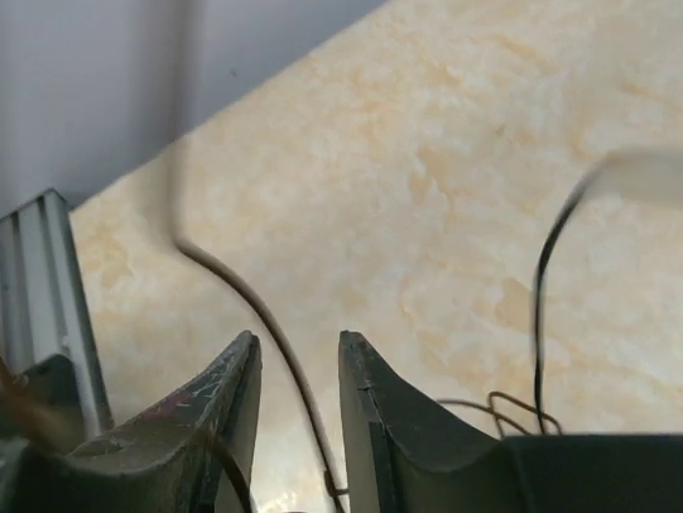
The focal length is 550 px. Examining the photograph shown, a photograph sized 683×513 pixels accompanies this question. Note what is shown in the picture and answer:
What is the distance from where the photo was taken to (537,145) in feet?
1.155

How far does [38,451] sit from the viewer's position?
0.033 meters

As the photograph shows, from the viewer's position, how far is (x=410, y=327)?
1.011 ft

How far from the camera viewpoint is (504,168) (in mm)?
350

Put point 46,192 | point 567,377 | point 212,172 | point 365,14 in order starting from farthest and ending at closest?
point 365,14 > point 46,192 > point 212,172 > point 567,377

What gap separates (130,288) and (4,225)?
8.02 inches

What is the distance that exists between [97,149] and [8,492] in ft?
1.791

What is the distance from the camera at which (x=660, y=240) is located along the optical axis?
289 millimetres

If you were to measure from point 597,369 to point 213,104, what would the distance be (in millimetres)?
427

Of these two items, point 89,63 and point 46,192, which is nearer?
point 89,63

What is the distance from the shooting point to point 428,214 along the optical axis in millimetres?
350

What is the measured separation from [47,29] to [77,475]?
49.8 centimetres

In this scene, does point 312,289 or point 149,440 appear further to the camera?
point 312,289

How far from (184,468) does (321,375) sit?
0.253m

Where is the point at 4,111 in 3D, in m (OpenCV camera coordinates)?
(-0.292, -0.125, 0.458)

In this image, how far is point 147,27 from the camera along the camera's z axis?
47.0 centimetres

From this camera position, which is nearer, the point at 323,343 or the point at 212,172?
the point at 323,343

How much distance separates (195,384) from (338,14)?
514 millimetres

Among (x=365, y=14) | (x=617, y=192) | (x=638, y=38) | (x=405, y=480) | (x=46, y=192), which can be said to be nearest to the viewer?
(x=405, y=480)

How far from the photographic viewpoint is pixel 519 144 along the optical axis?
358mm

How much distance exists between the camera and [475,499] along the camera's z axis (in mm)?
44

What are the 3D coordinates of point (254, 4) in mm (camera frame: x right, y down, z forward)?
(-80, -231, 500)

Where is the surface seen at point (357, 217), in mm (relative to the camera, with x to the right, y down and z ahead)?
(10, -26, 369)
